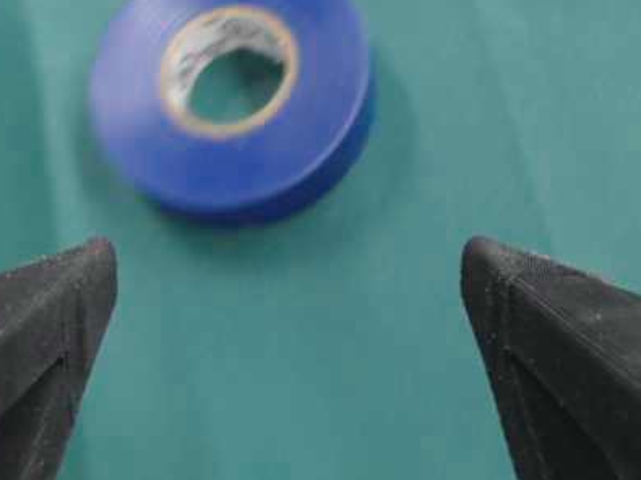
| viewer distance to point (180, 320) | 0.269 m. |
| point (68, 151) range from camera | 0.290 m. |
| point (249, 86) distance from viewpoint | 0.290 m. |
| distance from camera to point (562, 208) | 0.265 m. |
